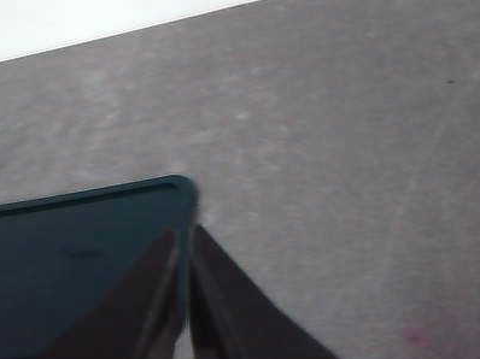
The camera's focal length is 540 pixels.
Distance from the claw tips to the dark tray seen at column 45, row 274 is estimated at 0.330 m.
